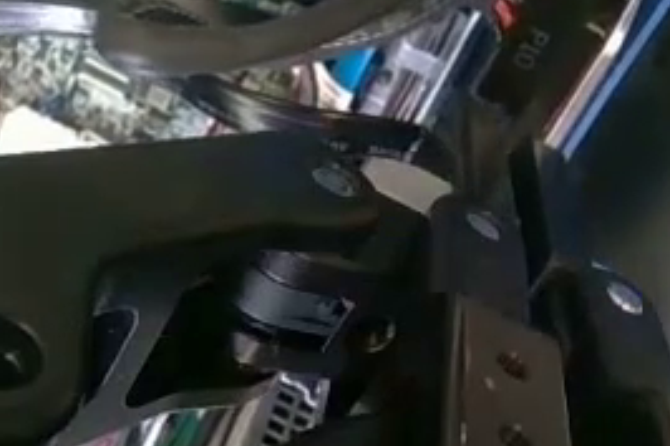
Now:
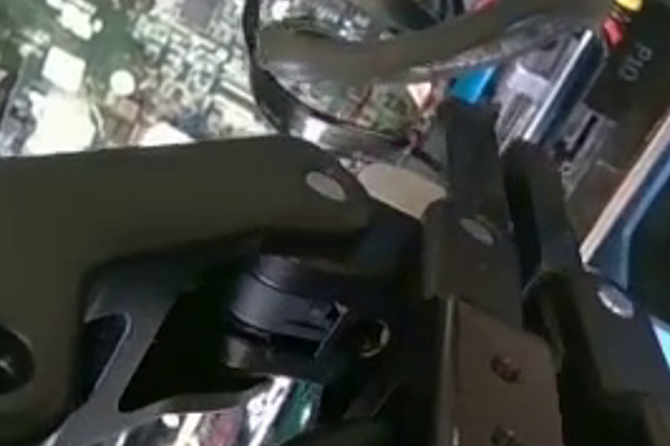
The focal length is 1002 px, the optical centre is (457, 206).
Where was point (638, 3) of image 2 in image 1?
out of view
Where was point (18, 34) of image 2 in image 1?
out of view
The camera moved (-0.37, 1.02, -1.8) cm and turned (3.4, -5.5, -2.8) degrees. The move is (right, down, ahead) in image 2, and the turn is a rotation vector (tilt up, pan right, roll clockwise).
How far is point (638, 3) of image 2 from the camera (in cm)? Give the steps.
Match in image 1: out of view, so can't triangulate
Estimated depth ≈ 17.6 cm
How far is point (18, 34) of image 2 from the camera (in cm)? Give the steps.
Match in image 1: out of view, so can't triangulate
Estimated depth ≈ 35.0 cm
